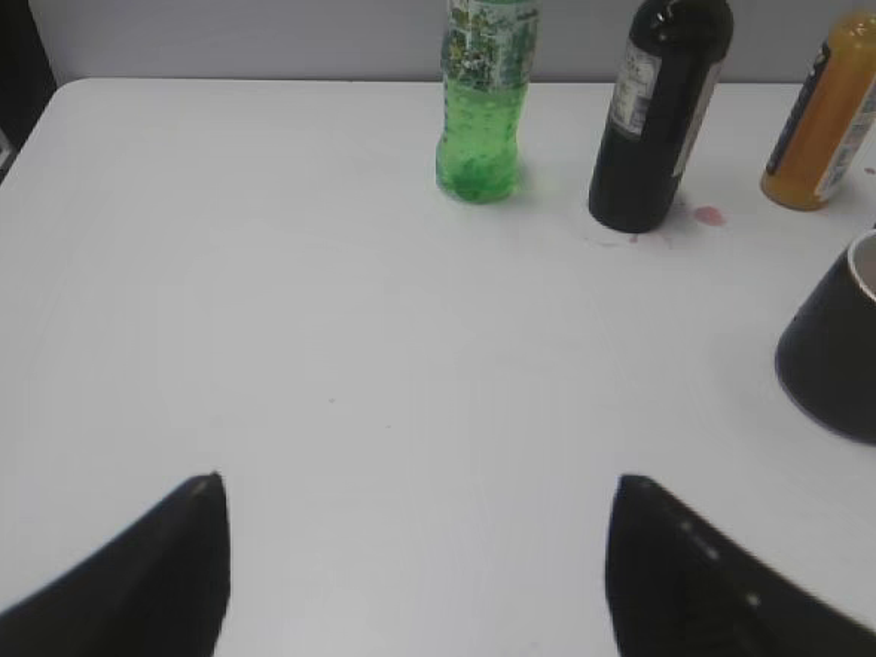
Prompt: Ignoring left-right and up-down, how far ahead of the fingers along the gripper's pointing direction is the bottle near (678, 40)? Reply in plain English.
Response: 37.0 centimeters more.

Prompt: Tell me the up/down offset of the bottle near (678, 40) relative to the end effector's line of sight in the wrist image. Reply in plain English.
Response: Go 8.3 centimeters up.

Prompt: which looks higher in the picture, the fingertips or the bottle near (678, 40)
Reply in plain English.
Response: In the picture, the bottle near (678, 40) appears higher than the fingertips.

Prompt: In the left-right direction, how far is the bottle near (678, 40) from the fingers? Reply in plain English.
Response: From here, 15.8 centimeters right.

